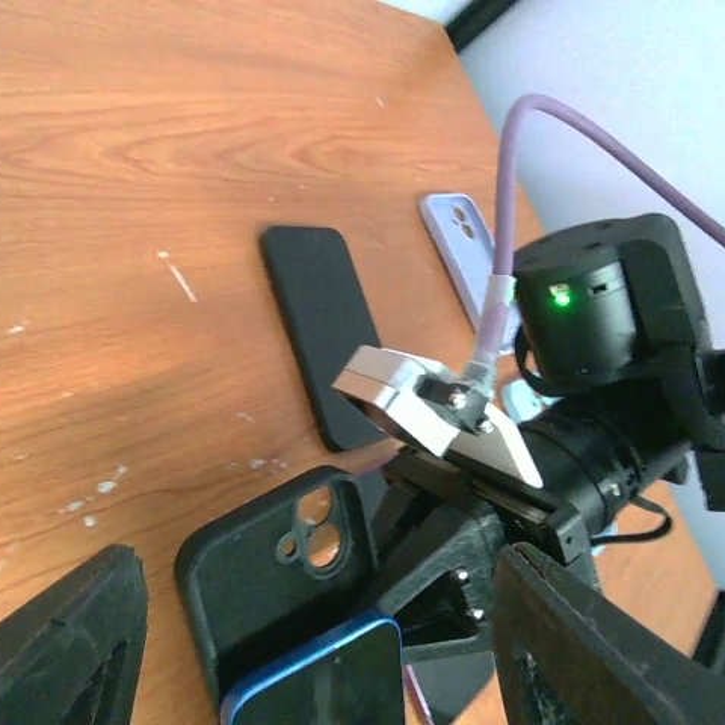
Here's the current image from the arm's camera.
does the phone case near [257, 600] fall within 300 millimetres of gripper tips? yes
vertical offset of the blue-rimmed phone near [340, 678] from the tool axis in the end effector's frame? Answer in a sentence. The TCP, moving up or down in the gripper frame to center on the blue-rimmed phone near [340, 678], needs to go 122 millimetres down.
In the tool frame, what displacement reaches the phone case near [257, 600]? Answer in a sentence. The TCP reaches the phone case near [257, 600] after a tool-frame translation of 21 millimetres left, 88 millimetres down and 79 millimetres forward.
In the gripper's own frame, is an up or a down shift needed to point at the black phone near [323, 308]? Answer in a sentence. For pointing at the black phone near [323, 308], the required vertical shift in the end effector's frame is down.
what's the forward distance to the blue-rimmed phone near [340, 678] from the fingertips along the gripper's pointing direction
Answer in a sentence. Measured along the approach axis, the fingertips are short of the blue-rimmed phone near [340, 678] by 74 millimetres.
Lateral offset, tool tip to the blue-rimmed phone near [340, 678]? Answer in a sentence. To be in line with the blue-rimmed phone near [340, 678], the fingertips should slide 9 millimetres right.
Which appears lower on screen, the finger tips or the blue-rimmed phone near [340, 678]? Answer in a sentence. In the image, the blue-rimmed phone near [340, 678] appears lower than the finger tips.
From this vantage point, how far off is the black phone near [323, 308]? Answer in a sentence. The black phone near [323, 308] appears at a camera distance of 377 millimetres.
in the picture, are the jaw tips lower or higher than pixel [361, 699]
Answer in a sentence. The jaw tips are higher in the picture.
